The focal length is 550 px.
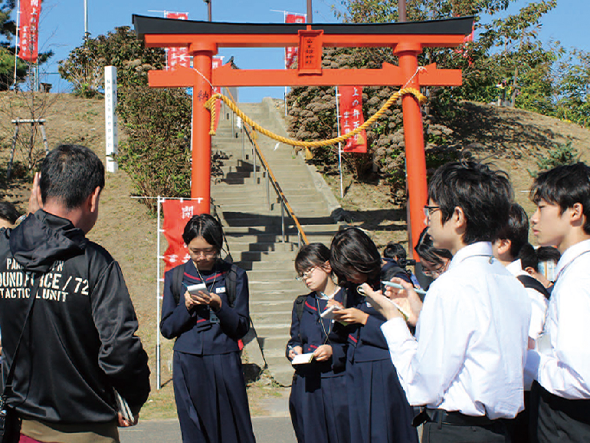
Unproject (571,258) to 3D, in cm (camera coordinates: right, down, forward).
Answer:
(119, 16, 237)

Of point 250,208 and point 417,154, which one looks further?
point 250,208

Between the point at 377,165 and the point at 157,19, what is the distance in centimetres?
798

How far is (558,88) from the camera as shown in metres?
25.6

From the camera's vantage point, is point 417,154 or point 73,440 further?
point 417,154

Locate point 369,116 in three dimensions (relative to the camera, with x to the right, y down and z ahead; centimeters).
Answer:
(195, -274, 1433)

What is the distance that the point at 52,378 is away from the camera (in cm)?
212

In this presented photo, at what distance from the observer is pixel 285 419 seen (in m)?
5.96

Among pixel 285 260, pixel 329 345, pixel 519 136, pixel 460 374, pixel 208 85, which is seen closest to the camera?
pixel 460 374

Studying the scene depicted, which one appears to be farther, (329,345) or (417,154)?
(417,154)

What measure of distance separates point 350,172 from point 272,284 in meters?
6.96

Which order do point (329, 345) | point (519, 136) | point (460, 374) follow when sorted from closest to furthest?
1. point (460, 374)
2. point (329, 345)
3. point (519, 136)

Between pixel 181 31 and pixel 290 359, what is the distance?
5.94m

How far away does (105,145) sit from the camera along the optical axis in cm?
1425

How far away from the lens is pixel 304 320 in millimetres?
3859

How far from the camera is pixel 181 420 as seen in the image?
3929 millimetres

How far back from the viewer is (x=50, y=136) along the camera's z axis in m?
14.4

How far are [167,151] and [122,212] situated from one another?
1725 millimetres

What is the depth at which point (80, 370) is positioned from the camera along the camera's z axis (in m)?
2.15

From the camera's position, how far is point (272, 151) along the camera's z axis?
52.0 ft

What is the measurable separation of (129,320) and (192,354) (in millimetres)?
1844

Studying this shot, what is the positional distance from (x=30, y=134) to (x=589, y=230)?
13705mm

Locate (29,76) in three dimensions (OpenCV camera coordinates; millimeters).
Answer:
(-6438, -3511, 13195)
